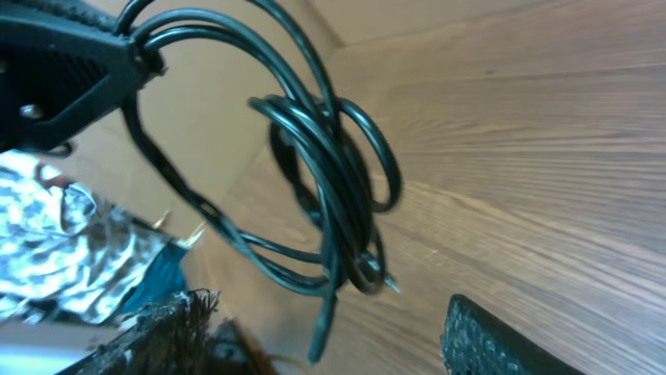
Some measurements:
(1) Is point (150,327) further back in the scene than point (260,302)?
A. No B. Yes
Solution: A. No
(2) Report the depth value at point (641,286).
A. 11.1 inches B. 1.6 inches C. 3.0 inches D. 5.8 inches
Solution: A. 11.1 inches
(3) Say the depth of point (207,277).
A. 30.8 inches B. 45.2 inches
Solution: A. 30.8 inches
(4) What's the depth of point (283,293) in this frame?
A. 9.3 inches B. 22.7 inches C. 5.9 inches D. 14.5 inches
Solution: B. 22.7 inches
